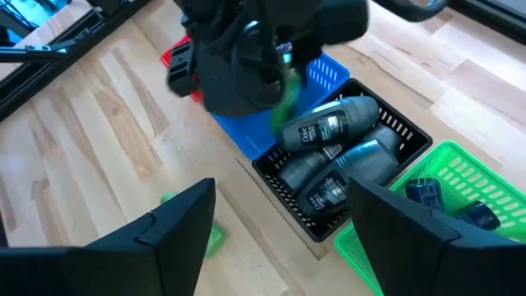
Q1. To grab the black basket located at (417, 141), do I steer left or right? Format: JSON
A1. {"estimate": "right"}

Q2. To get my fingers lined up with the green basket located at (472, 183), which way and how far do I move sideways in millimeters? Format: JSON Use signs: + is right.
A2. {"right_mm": 196}

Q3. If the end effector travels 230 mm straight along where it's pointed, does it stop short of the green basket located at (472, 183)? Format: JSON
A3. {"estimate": false}

